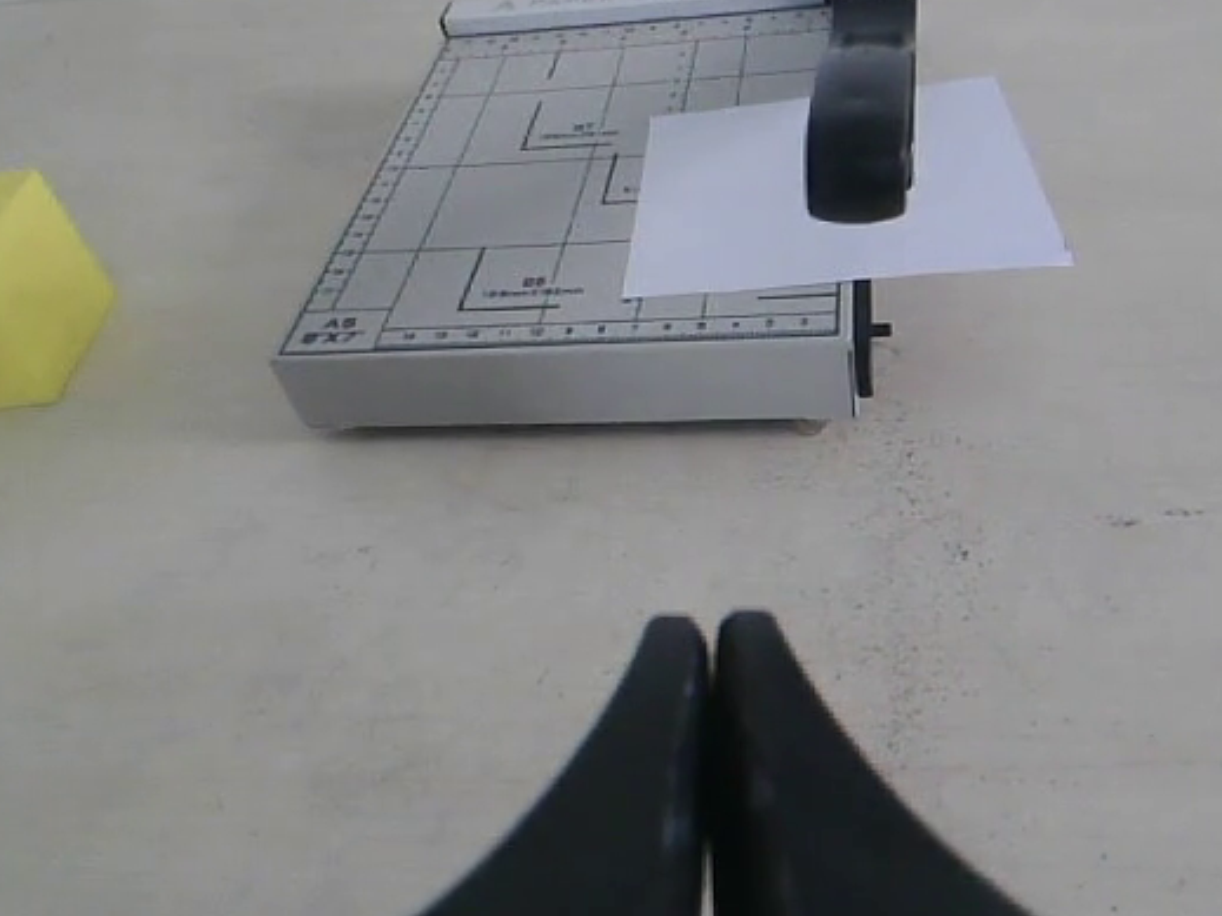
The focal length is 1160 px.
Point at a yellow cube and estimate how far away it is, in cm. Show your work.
Position in the image: (38, 288)
Edges: (40, 175), (40, 403)
Apparent span = 403 − 175 = 228 px
Physical span ≈ 8.2 cm
Distance = focal length × physical span / apparent span = 1160 × 8.2 / 228 = 41.7 cm
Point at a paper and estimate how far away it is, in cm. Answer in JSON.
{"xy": [724, 222], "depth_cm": 37.5}
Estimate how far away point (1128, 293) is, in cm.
38.1
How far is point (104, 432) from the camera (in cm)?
40.1
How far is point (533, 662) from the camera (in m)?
0.31
